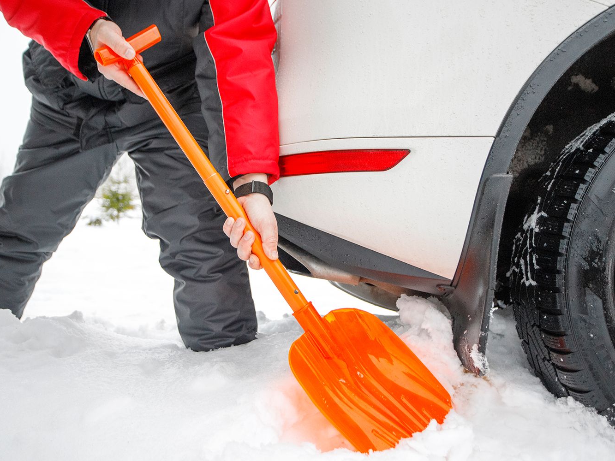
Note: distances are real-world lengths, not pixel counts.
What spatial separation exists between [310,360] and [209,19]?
0.88m

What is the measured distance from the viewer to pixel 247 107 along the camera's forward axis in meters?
0.97

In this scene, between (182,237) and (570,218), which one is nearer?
(570,218)

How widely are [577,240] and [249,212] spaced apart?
70cm

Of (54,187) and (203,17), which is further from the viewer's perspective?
(54,187)

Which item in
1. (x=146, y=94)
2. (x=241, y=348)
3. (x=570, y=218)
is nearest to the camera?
(x=570, y=218)

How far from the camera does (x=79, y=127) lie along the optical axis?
4.47 ft

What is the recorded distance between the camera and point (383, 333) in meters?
1.06

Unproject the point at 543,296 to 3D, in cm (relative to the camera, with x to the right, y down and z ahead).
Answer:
(49, 14, 89)

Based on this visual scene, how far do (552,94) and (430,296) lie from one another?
0.60 m

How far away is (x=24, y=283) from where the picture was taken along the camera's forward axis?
4.80 ft

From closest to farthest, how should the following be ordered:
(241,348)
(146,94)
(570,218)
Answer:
(570,218)
(146,94)
(241,348)

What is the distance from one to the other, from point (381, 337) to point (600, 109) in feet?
2.64

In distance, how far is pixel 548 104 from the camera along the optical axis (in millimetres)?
1066

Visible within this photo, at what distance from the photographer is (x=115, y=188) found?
19.2ft

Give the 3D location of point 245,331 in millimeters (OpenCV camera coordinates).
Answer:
(-199, 325, 1350)

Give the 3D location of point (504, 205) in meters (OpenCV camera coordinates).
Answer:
(0.40, -0.05, 0.87)

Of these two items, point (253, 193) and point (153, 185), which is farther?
point (153, 185)

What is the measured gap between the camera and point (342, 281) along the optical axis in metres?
1.12

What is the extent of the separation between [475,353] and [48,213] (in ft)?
4.48

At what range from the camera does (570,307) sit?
87 centimetres

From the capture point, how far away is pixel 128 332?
69.2 inches

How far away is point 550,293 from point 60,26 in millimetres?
1290
